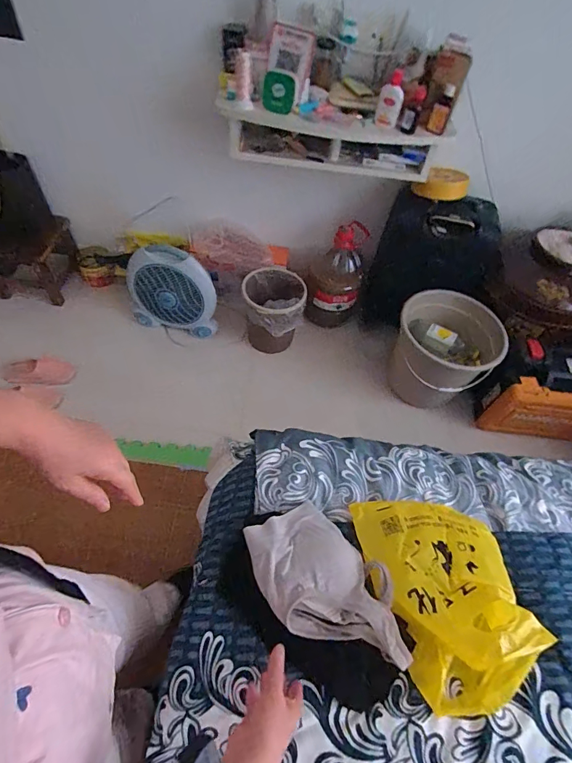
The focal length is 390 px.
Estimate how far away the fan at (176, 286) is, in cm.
157.1
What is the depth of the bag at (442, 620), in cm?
57.6
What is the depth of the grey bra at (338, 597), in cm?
58.3
